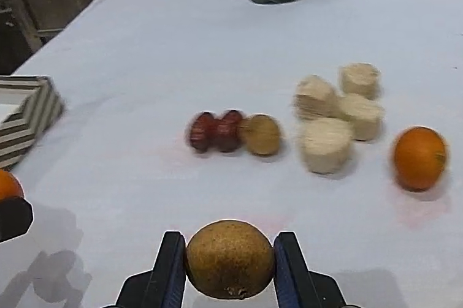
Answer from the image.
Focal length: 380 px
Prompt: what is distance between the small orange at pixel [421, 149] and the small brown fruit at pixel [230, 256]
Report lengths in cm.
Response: Close to 12.2 centimeters.

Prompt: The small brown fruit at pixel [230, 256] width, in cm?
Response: Around 2.7 centimeters, I'd say.

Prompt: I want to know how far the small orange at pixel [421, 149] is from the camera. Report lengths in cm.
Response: Estimated at 17.4 centimeters.

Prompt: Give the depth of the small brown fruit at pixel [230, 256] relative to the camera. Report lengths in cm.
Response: Estimated at 11.0 centimeters.

